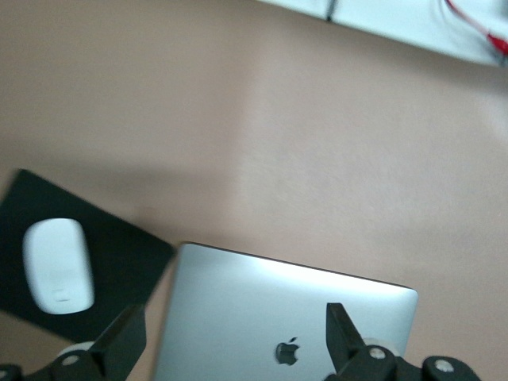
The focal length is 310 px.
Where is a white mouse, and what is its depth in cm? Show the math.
Location: (57, 266)
Edge pixels: (49, 219), (65, 313)
Apparent size = sqrt((65 - 49)^2 + (313 - 219)^2) = 95 px
Physical size: about 11.0 cm
Depth = focal length * physical size / apparent size = 310 * 11.0 / 95 = 35.9 cm
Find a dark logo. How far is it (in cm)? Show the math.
Location: (287, 351)
Edge pixels: (275, 349), (296, 352)
Apparent size = sqrt((296 - 275)^2 + (352 - 349)^2) = 21 px
Physical size: about 2.6 cm
Depth = focal length * physical size / apparent size = 310 * 2.6 / 21 = 38.4 cm
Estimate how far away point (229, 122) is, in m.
0.369
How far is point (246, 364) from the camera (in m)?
0.380
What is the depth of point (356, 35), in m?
0.374
